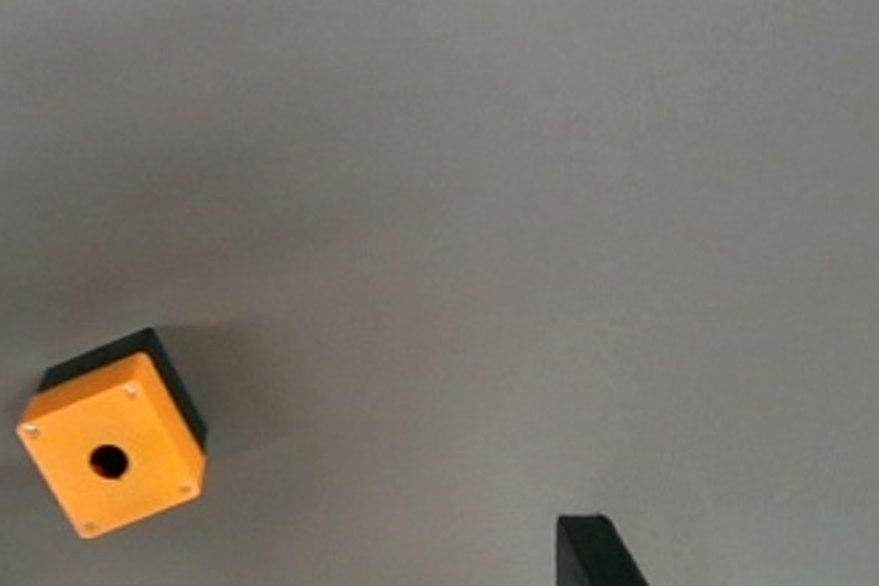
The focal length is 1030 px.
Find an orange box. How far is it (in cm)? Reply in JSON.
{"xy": [110, 427], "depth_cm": 54.1}
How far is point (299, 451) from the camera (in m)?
0.617
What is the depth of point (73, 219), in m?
0.571
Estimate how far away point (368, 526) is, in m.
0.633
